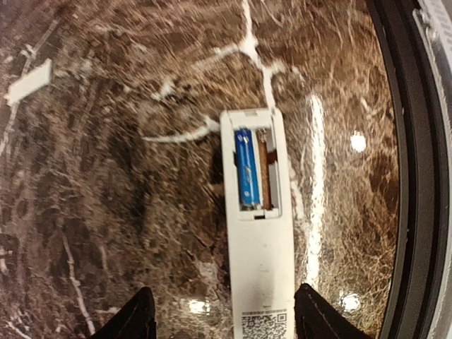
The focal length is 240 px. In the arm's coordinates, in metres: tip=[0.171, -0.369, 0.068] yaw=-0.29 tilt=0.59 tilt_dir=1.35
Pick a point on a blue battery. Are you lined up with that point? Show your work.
Blue battery: pixel (248, 188)
Going straight down, the gripper lands at: (228, 280)
Error right in the picture ≈ 0.011 m
Error up in the picture ≈ 0.049 m
Picture right, in the arm's axes = (cos(yaw), sin(yaw)) = (cos(-0.29), sin(-0.29)) = (0.958, -0.286)
Picture up, in the arm's axes = (-sin(yaw), cos(yaw)) = (0.286, 0.958)
Move = error right · picture right + error up · picture up = 0.011 · (0.958, -0.286) + 0.049 · (0.286, 0.958) = (0.025, 0.044) m
Goal = tip + move = (0.171, -0.369) + (0.025, 0.044) = (0.196, -0.325) m
Distance to move = √(0.025² + 0.044²) = 0.051 m
Lined up (within 0.02 m)? 0.051 ≥ 0.02, so no
